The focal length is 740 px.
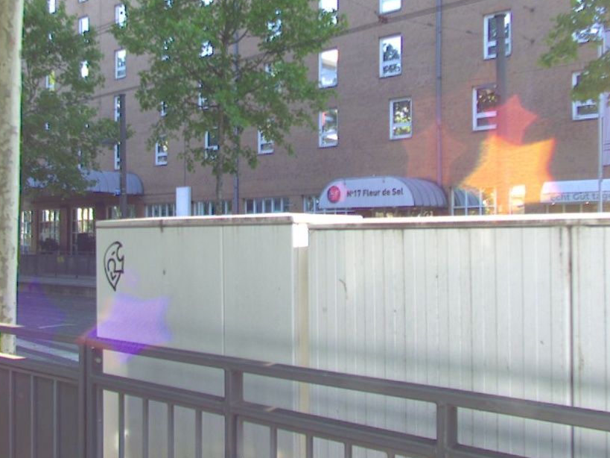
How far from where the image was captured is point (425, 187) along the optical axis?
30.7 m

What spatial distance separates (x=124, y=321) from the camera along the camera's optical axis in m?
15.0

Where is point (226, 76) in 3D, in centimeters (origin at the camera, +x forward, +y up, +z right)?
(2059, 412, -222)

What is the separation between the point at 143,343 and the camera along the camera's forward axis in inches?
463

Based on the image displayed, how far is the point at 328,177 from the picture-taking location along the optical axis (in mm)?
35164

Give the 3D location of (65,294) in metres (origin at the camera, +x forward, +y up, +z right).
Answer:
(21.60, -1.91, -7.18)

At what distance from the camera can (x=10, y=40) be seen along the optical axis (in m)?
4.04

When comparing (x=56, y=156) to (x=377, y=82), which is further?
(x=377, y=82)

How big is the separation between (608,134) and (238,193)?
1981 centimetres

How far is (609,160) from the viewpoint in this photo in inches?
914

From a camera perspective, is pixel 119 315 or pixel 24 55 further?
pixel 119 315

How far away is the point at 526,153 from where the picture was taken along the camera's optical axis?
2956cm

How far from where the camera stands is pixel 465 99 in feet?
102

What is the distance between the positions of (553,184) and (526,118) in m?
2.73

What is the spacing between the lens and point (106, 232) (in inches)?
118

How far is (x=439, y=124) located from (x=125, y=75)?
21.3 metres

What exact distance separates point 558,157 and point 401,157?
6580mm

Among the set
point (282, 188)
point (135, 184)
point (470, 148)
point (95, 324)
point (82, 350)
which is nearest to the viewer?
point (82, 350)

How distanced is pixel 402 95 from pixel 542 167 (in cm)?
688

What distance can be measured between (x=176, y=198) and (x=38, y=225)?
14.7 m

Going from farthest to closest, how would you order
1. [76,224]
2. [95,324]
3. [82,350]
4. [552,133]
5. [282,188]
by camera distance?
1. [76,224]
2. [282,188]
3. [552,133]
4. [95,324]
5. [82,350]

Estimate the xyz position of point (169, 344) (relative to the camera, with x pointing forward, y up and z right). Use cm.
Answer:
(1150, -176, -214)
